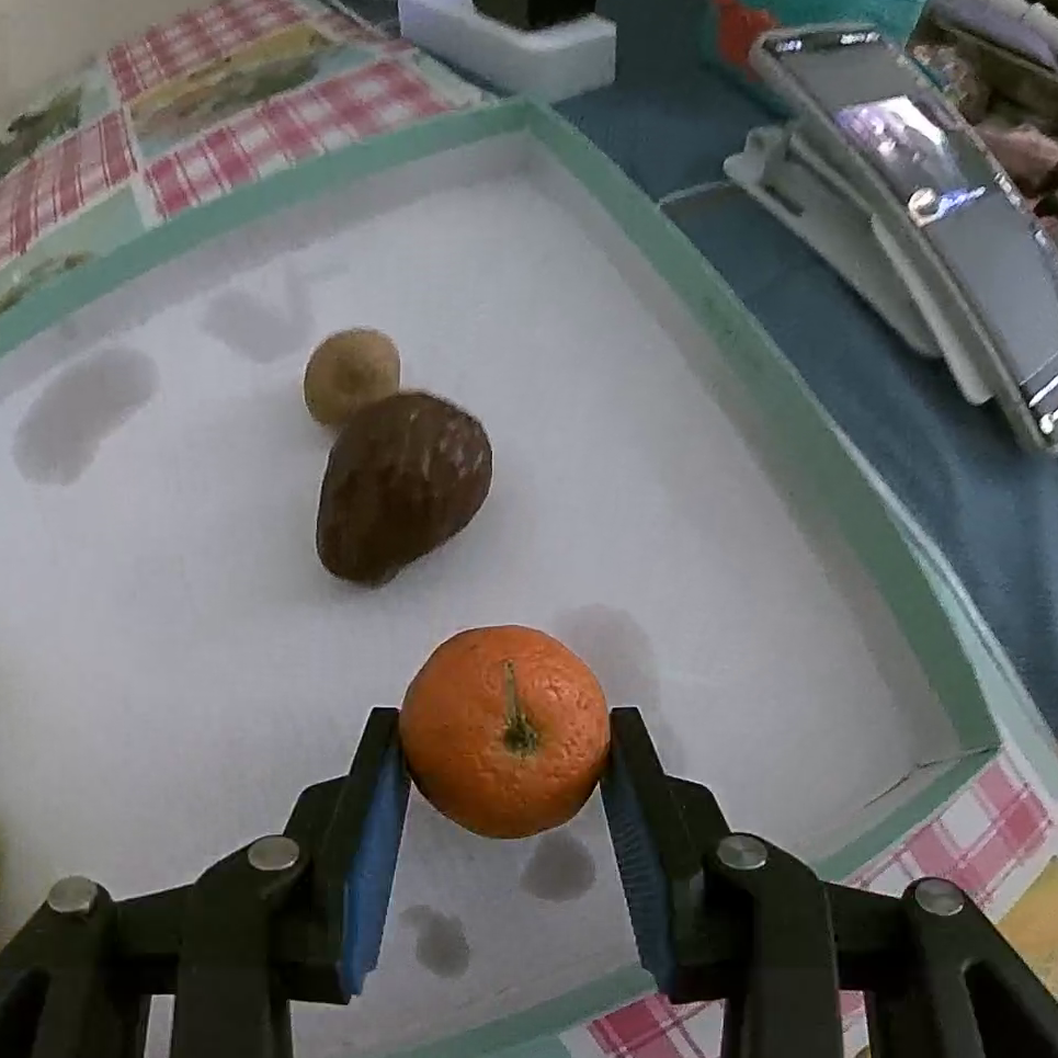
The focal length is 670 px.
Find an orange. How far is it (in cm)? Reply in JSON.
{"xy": [503, 729], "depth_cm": 10.4}
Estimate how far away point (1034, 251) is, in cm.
15.5
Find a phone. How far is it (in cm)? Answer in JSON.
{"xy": [979, 264], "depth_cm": 15.3}
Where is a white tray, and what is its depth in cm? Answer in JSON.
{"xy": [169, 660], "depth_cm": 15.2}
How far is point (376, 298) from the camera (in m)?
0.19
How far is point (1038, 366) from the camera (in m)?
0.15
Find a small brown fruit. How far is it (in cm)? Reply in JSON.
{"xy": [357, 367], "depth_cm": 15.4}
